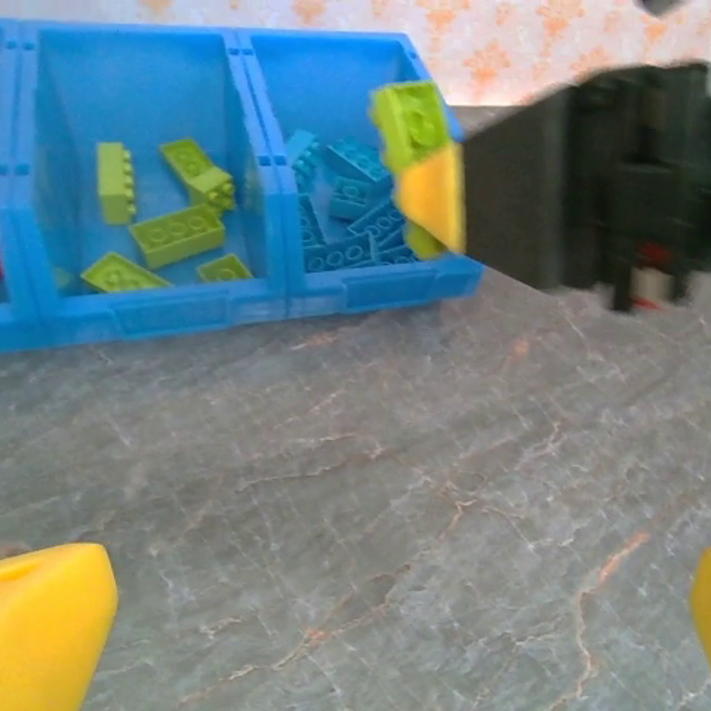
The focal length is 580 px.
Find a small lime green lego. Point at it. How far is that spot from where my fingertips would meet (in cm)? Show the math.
Where the fingertips would meet: pixel (401, 572), depth ≈ 9.4 cm
Small lime green lego: pixel (116, 171), depth ≈ 46.1 cm
Forward = object depth - fingertip depth = 46.1 - 9.4 = 36.7 cm
Right of the fingertips ≈ -22.3 cm
Down from the fingertips ≈ -18.3 cm
Straight-line distance = sqrt(forward^2 + right^2 + down^2) = sqrt(36.7^2 + (-22.3)^2 + (-18.3)^2) = 46.7 cm
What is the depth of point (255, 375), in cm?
42.1
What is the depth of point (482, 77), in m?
0.690
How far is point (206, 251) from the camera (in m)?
0.471
